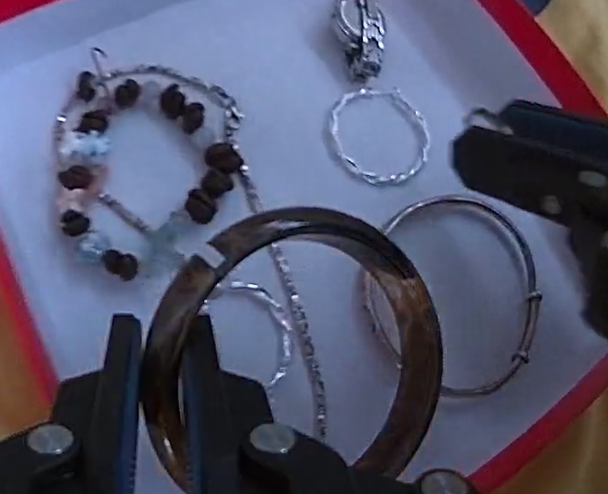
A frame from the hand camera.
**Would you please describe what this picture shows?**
Black robot grippers are seen above a red-rimmed tray with a white inside, which holds assorted jewellery such as a beaded bracelet, a chain, hoops and a bangle.

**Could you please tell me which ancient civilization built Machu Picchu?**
The Inca.

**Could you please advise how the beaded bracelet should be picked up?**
Gently, without pulling or snagging it.

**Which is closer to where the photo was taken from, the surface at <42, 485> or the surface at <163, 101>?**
the surface at <42, 485>

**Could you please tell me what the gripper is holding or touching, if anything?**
The gripper is holding a glossy brown ring-shaped bangle with a gap in it.

